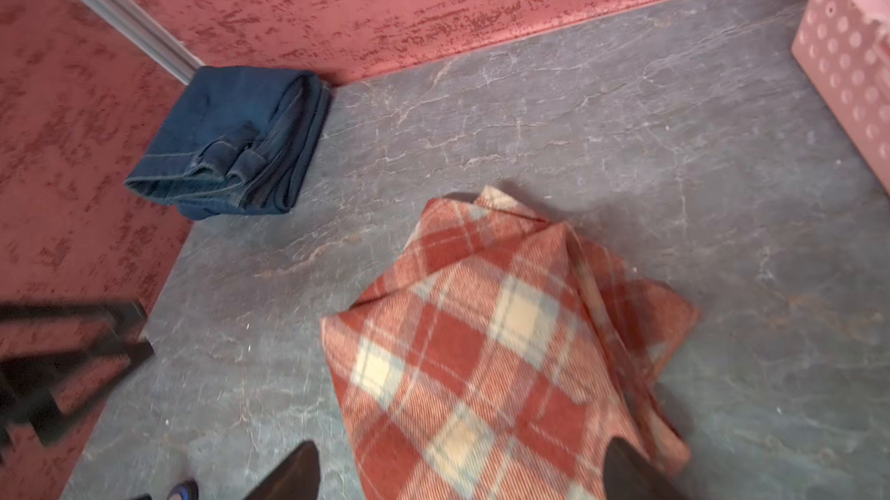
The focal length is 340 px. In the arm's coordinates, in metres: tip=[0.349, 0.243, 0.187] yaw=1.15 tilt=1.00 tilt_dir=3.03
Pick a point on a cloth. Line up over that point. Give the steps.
Cloth: pixel (502, 362)
Spot straight below the gripper: (549, 451)
Gap right in the image ≈ -0.023 m
Gap up in the image ≈ 0.050 m
Image right, in the arm's axes = (cos(yaw), sin(yaw)) = (cos(1.15), sin(1.15)) = (0.408, 0.913)
Image up, in the arm's axes = (-sin(yaw), cos(yaw)) = (-0.913, 0.408)
Move = gap right * image right + gap up * image up = -0.023 * (0.408, 0.913) + 0.050 * (-0.913, 0.408) = (-0.055, -0.001) m
New position = tip + move = (0.349, 0.243) + (-0.055, -0.001) = (0.294, 0.242) m
Length of the move = sqrt((-0.055)^2 + (-0.001)^2) = 0.055 m
Already lined up (within 0.02 m)? 0.055 >= 0.02, so no
